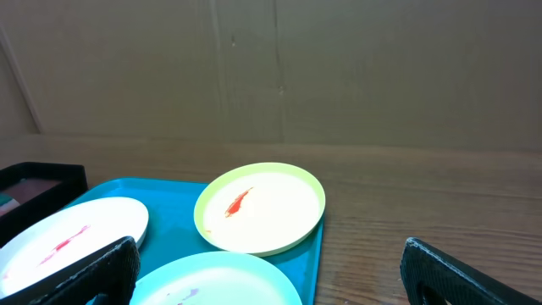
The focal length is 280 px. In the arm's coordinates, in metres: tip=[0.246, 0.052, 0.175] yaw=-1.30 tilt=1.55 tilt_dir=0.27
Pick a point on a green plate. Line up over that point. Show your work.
Green plate: pixel (260, 206)
Going straight down, the gripper lands: below the picture
Offset right in the picture ~ -0.027 m
Offset up in the picture ~ 0.266 m
Picture right, in the arm's axes = (cos(yaw), sin(yaw)) = (cos(-1.30), sin(-1.30)) = (0.267, -0.964)
Picture up, in the arm's axes = (-sin(yaw), cos(yaw)) = (0.964, 0.267)
Move = offset right * picture right + offset up * picture up = -0.027 * (0.267, -0.964) + 0.266 * (0.964, 0.267) = (0.249, 0.097) m
Goal = tip + move = (0.246, 0.052) + (0.249, 0.097) = (0.495, 0.149) m
Length of the move = sqrt(0.249**2 + 0.097**2) = 0.267 m
Lined up already (within 0.02 m)? 0.267 >= 0.02, so no
